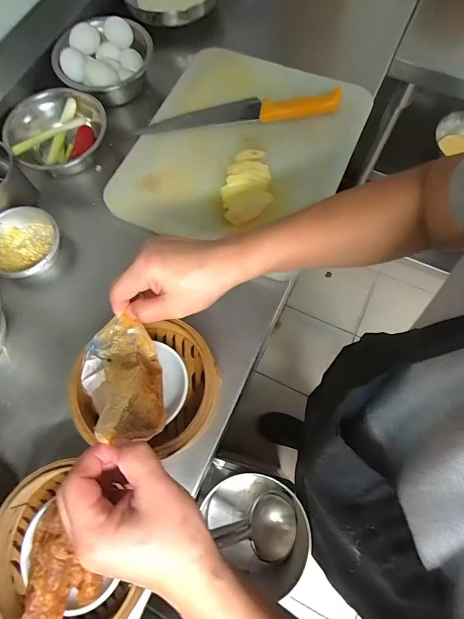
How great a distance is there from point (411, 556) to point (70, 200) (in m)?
0.67

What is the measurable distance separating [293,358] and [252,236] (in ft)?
3.47

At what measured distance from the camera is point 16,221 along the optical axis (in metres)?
0.55

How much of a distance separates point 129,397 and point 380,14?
3.717 ft

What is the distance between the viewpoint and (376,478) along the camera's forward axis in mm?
229

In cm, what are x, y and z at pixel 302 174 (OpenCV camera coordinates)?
(11.4, -21.9, 55.1)

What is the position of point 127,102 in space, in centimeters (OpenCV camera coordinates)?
(-19.6, -38.9, 63.8)

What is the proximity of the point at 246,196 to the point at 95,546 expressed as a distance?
0.46 m

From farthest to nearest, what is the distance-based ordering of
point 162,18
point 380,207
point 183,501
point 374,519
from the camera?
point 162,18 > point 380,207 > point 183,501 > point 374,519

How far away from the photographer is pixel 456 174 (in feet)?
0.89

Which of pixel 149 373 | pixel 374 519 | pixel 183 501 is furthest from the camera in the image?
pixel 149 373

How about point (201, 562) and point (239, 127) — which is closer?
point (201, 562)

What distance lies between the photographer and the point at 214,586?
234mm

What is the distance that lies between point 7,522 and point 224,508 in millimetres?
611

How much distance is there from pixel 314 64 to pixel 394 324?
97.0 cm

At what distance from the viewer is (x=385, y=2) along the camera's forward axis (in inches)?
33.53

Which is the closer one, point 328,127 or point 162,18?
point 328,127

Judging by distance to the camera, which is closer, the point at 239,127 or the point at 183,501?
the point at 183,501

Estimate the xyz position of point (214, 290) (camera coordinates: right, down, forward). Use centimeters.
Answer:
(-1.7, -1.9, 32.8)

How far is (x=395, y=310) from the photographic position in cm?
134.2

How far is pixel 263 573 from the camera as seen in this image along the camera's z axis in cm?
82.4

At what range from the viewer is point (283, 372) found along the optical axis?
4.333ft

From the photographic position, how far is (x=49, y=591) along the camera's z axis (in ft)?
1.05
